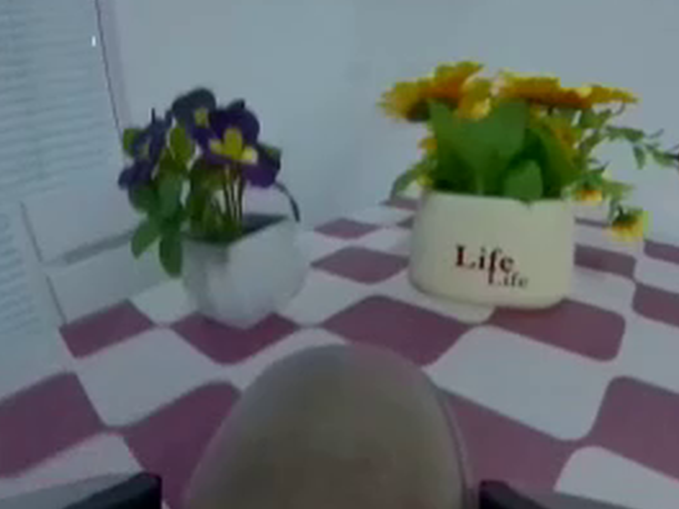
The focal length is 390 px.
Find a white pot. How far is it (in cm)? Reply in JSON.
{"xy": [500, 224], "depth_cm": 22.6}
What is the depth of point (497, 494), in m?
0.080
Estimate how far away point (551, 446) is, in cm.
14.5
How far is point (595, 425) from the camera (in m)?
0.150
